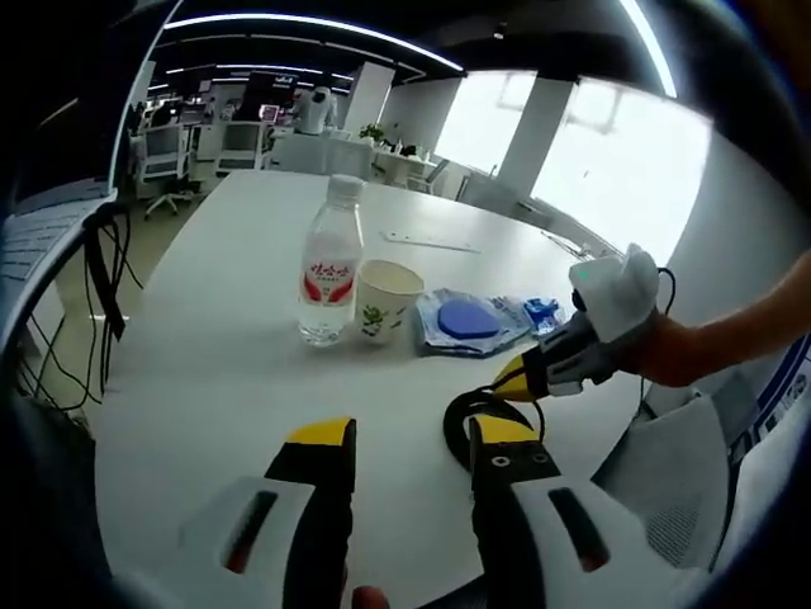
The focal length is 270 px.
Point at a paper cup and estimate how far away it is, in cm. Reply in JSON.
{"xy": [382, 303], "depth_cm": 27.0}
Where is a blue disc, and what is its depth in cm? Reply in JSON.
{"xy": [463, 320], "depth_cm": 38.6}
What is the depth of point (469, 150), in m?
3.70
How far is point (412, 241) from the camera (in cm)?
61.6
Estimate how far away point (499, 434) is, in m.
0.09
